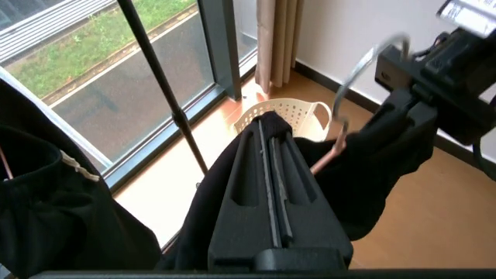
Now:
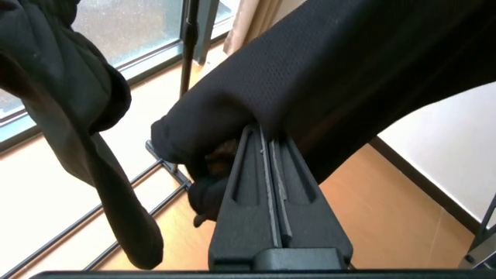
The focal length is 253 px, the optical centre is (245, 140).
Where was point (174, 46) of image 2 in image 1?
[212, 90]
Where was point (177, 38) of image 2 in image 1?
[213, 82]
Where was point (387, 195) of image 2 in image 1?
[466, 204]
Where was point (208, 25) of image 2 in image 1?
[233, 68]
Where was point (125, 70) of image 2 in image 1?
hidden
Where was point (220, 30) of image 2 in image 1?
[249, 65]
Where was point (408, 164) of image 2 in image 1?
[492, 163]
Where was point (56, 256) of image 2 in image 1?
out of view
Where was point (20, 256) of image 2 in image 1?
out of view
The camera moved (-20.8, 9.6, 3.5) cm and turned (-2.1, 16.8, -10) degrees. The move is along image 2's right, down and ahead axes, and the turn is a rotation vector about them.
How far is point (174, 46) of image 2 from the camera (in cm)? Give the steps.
Same point in image 1: (212, 90)
Lens distortion: small
Without the rotation = (212, 90) rotated by (2.1, -16.8, 10) degrees = (142, 63)
Parallax in x = 142 - 174 = -32 px
Pixels from centre = 142 - 245 = -103 px
Depth = (focal length * move right - pixels from centre * move ahead) / parallax = (253 * (-20.8) - (-103) * 3.5) / (-32) = (-5262.4 - (-360.5)) / (-32) = -4901.9 / (-32) = 153.2 cm
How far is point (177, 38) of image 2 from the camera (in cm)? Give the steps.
Same point in image 1: (213, 82)
Lens distortion: small
Without the rotation = (213, 82) rotated by (2.1, -16.8, 10) degrees = (145, 55)
Parallax in x = 145 - 177 = -32 px
Pixels from centre = 145 - 245 = -100 px
Depth = (focal length * move right - pixels from centre * move ahead) / parallax = (253 * (-20.8) - (-100) * 3.5) / (-32) = (-5262.4 - (-350)) / (-32) = -4912.4 / (-32) = 153.5 cm
